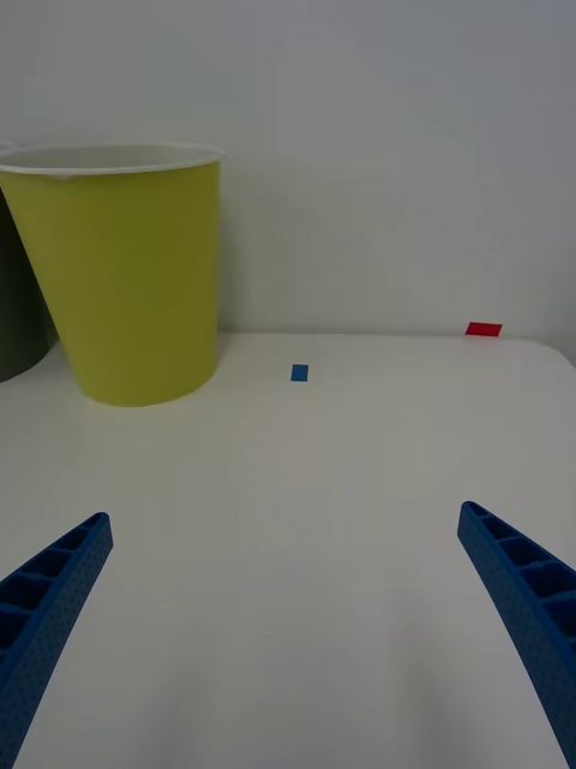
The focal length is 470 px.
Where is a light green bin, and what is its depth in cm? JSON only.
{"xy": [131, 282], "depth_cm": 41.6}
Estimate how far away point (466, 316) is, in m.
0.622
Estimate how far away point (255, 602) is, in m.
0.307
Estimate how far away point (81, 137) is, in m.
0.519
